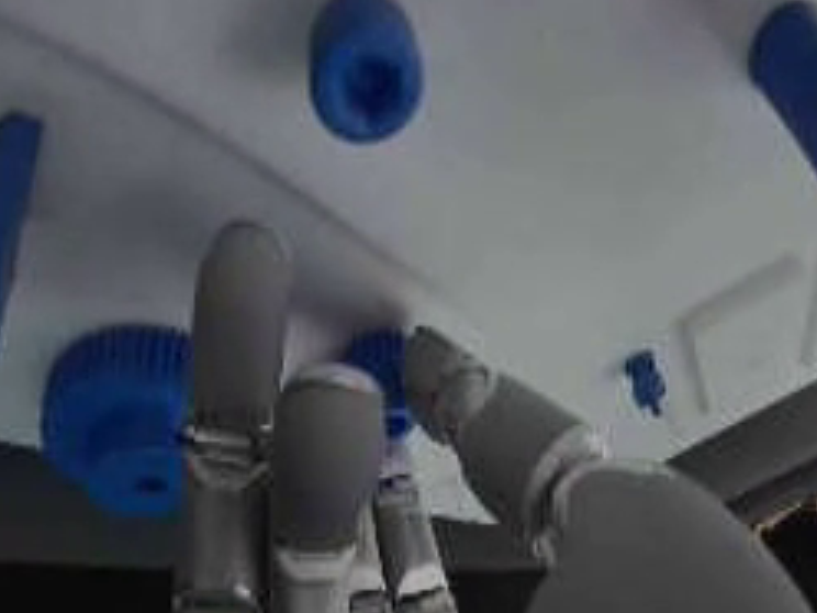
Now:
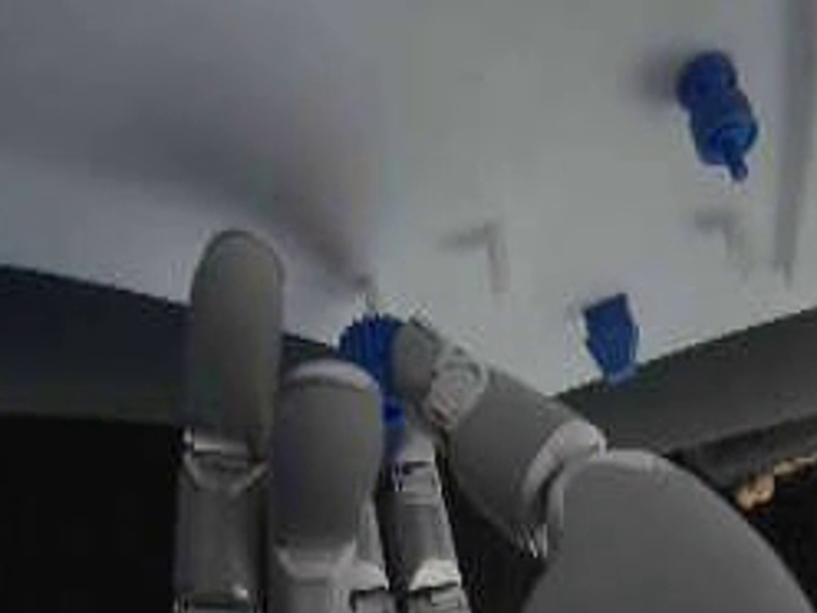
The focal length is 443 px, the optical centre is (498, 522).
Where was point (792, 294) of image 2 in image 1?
[720, 421]
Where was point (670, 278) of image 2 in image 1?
[633, 438]
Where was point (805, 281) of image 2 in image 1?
[726, 413]
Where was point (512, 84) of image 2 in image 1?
[542, 388]
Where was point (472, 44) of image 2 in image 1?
[525, 379]
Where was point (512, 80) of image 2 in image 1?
[542, 387]
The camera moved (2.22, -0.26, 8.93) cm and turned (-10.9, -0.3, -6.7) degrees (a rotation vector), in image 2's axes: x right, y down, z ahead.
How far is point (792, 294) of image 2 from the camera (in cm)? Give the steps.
Same point in image 1: (720, 421)
Lens distortion: too large to triangulate
Depth by eye ≈ 16.8 cm
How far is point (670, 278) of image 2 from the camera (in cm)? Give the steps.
Same point in image 1: (633, 438)
Lens distortion: too large to triangulate
Depth by eye ≈ 15.2 cm
